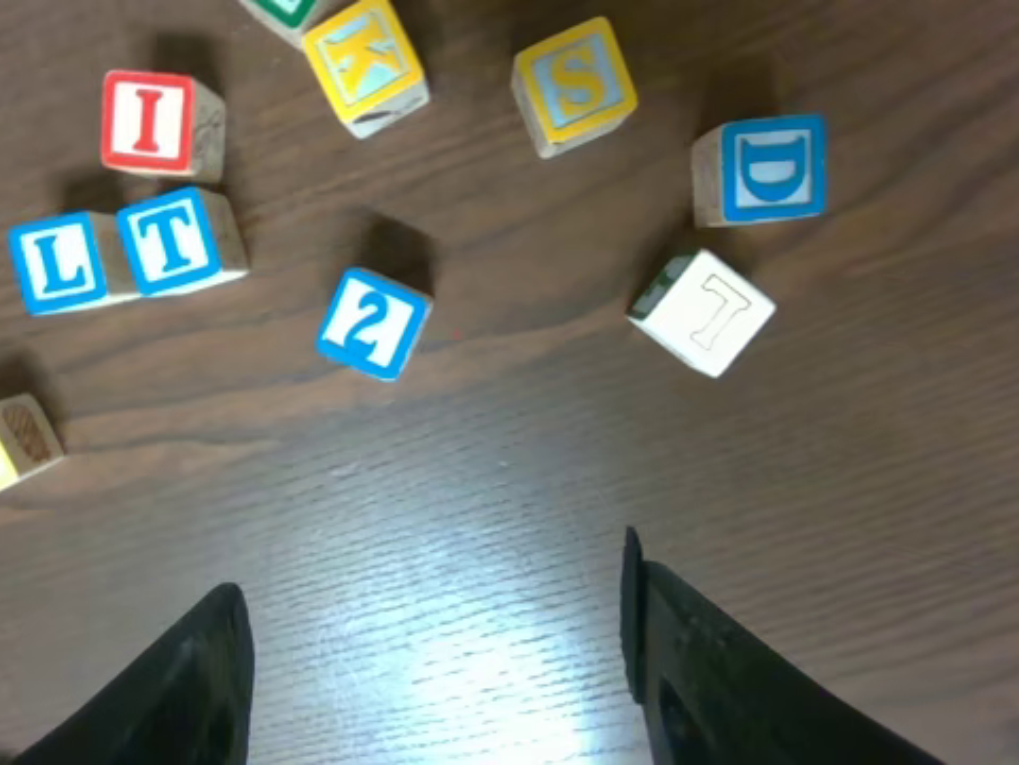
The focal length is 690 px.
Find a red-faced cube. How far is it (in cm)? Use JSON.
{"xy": [162, 113], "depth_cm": 22.2}
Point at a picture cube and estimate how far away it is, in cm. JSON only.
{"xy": [366, 62], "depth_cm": 21.5}
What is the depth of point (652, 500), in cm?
26.0
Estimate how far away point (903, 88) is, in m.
0.231
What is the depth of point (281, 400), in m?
0.266
